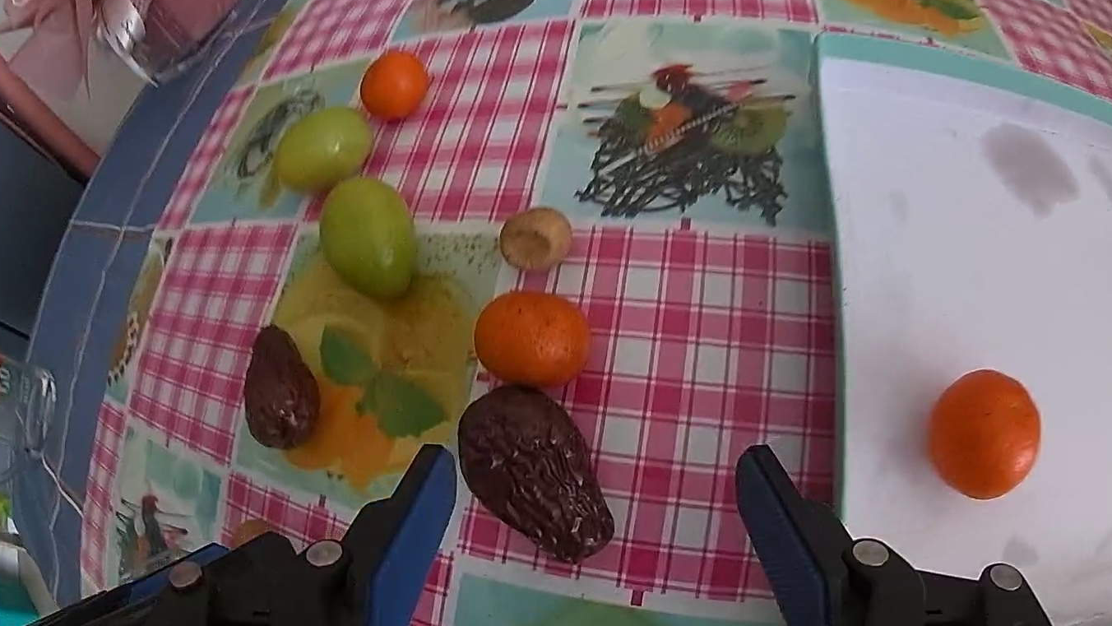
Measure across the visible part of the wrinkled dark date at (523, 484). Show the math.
Physical span ≈ 3.4 cm
Edges: (488, 508), (586, 443)
Span in pixels = √((586 - 488)² + (508 - 443)²) = 118 px
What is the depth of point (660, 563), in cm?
14.1
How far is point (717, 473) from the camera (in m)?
0.147
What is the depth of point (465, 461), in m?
0.135
